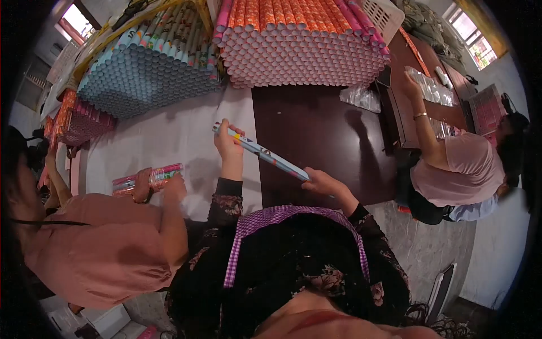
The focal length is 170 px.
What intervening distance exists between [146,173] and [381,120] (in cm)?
107.5

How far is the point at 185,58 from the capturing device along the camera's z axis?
45.4cm

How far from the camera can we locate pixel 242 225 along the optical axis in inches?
11.82

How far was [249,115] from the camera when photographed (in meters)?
0.666

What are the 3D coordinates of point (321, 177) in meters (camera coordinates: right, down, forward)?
(0.147, 0.021, 0.489)

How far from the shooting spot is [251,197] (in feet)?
2.067

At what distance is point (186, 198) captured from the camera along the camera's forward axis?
61.9 centimetres

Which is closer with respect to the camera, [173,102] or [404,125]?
[404,125]

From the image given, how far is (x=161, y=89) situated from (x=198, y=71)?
0.192 meters

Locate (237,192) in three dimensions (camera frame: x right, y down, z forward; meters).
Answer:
(-0.089, 0.059, 0.458)

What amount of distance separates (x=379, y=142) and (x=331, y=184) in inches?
15.81

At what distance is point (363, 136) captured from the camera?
679mm

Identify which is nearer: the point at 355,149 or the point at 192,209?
the point at 192,209

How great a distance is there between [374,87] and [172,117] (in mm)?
993

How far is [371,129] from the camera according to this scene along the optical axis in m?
0.675

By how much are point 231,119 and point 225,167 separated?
30.1cm

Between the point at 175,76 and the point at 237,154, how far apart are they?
41.5 cm

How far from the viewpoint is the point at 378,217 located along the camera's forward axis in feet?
4.417

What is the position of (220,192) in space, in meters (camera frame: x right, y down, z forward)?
(-0.134, 0.059, 0.446)

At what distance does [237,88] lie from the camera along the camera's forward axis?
2.217ft
